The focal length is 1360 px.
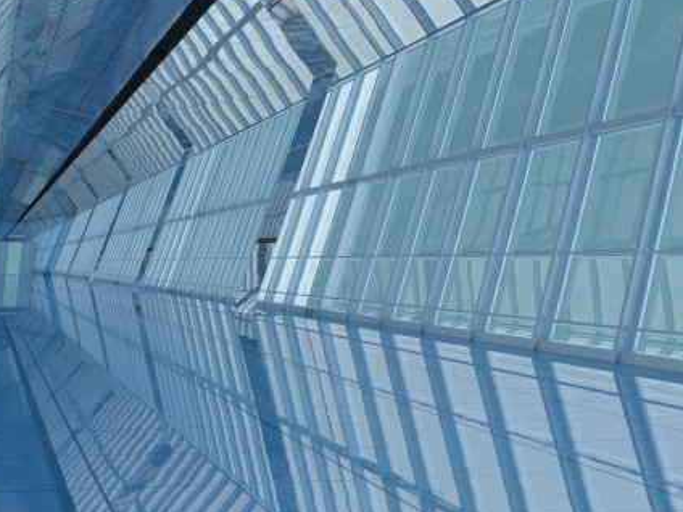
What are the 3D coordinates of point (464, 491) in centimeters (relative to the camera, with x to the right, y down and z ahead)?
(47, 82, 562)

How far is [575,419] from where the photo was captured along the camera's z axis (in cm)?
819

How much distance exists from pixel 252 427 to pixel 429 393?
228cm

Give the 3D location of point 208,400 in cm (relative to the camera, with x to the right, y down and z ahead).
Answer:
(-80, 81, 925)

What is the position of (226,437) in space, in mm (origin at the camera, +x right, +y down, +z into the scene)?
(-544, 808, 7326)

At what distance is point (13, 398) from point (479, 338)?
323 inches

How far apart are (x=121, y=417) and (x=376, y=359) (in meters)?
5.21

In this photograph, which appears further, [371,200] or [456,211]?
[371,200]

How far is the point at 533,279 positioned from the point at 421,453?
89.4 feet

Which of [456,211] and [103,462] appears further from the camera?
[456,211]

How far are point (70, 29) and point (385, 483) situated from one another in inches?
559

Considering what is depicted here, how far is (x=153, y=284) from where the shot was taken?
43.6m

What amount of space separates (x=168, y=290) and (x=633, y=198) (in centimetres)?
1522

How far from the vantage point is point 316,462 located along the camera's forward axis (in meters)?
6.41

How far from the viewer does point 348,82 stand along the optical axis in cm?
2529

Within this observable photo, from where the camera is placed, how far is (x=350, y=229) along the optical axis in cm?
2479

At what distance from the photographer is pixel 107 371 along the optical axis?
11.6m

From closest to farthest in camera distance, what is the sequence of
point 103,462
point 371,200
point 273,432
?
point 103,462 → point 273,432 → point 371,200

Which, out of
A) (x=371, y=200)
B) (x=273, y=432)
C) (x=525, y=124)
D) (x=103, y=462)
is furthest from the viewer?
(x=371, y=200)

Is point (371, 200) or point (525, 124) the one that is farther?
point (371, 200)

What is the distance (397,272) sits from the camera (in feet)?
68.3

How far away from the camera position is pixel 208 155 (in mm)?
43919

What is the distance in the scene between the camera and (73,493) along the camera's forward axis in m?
5.59
